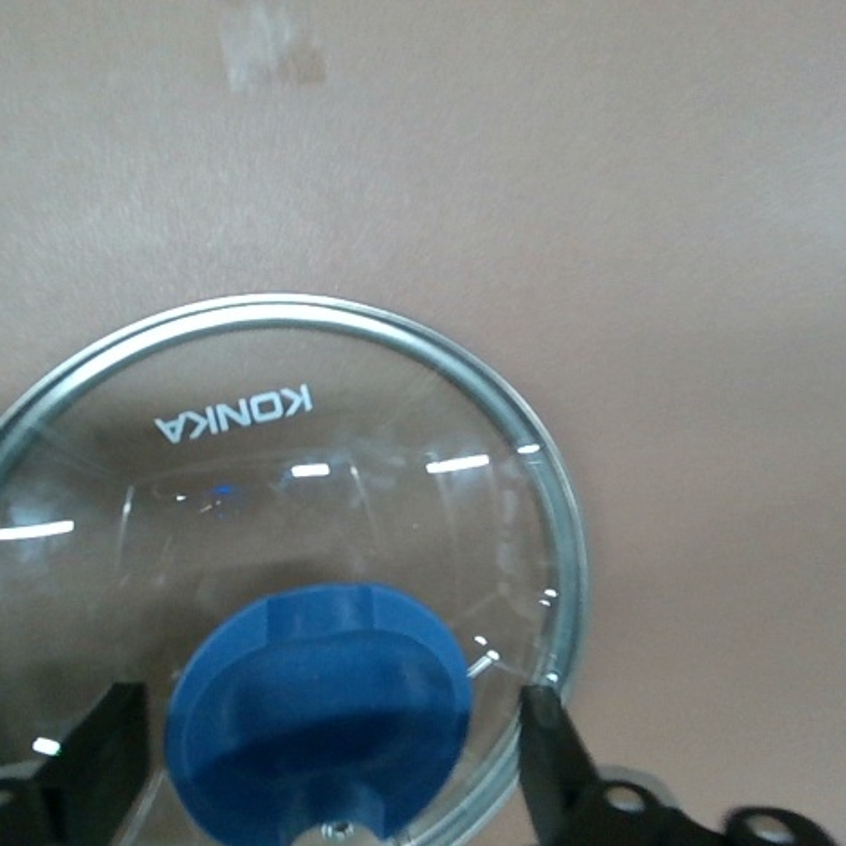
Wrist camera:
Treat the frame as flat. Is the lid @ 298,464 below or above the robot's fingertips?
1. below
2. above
2
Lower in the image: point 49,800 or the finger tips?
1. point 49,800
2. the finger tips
1
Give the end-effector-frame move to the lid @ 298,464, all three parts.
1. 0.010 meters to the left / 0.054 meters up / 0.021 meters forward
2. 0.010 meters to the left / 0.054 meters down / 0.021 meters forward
1
